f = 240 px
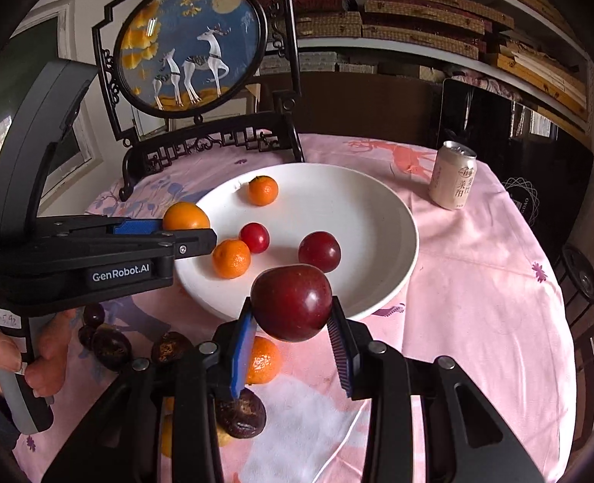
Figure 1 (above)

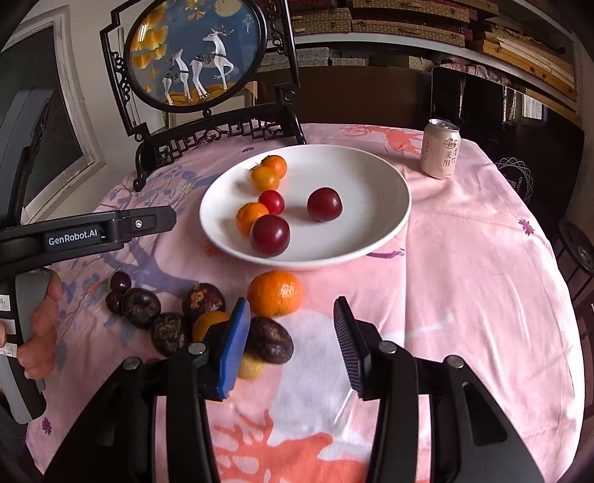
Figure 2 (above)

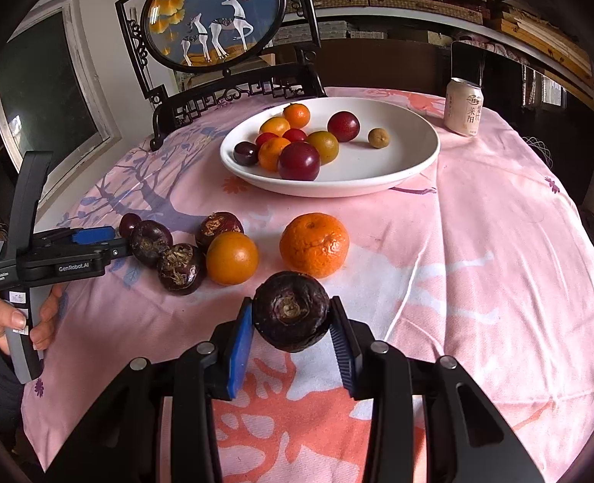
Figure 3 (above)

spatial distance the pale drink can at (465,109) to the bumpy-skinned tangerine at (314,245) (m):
0.335
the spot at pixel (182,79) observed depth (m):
1.151
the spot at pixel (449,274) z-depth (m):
0.139
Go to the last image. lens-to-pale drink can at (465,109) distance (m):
0.245
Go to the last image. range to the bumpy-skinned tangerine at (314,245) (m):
0.139
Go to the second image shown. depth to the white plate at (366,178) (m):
0.315
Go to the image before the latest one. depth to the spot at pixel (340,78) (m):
0.874
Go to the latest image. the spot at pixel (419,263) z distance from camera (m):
0.150
